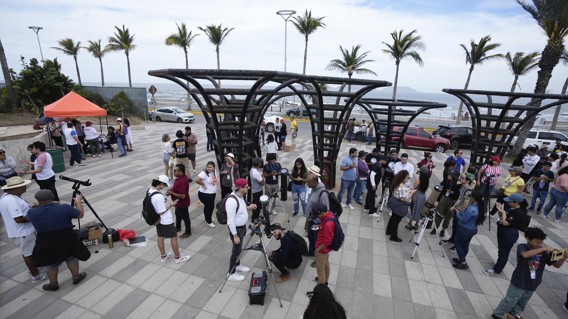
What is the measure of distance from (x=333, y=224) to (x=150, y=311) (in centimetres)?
318

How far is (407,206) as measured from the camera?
5773mm

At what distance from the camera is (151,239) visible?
593 centimetres

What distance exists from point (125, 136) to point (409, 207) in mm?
13053

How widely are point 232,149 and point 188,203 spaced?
2.42 m

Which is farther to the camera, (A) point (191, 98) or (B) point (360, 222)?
(A) point (191, 98)

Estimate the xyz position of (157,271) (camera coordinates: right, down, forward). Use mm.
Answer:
(-2429, 2145, 4902)

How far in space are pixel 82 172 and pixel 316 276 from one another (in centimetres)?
1035

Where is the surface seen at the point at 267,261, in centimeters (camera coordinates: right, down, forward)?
(-27, 168, 421)

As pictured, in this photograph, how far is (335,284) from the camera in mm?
4664

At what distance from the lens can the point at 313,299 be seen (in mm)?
2500

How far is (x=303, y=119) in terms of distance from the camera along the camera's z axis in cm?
3152

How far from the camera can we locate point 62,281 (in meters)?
4.59

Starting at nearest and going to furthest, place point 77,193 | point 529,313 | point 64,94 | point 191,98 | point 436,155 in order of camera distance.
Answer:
point 529,313 → point 77,193 → point 436,155 → point 64,94 → point 191,98

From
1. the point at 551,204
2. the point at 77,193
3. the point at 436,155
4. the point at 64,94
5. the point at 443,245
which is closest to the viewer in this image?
the point at 77,193

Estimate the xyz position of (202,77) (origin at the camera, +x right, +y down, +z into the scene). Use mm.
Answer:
(-1947, -1981, 6133)

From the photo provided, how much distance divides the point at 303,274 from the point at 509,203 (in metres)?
3.88

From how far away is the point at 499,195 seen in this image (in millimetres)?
7086

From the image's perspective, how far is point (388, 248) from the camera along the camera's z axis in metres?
5.83

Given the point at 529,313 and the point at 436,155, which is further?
the point at 436,155

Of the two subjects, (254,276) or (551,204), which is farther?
(551,204)

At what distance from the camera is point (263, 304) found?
164 inches

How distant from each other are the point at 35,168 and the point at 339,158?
38.1 ft
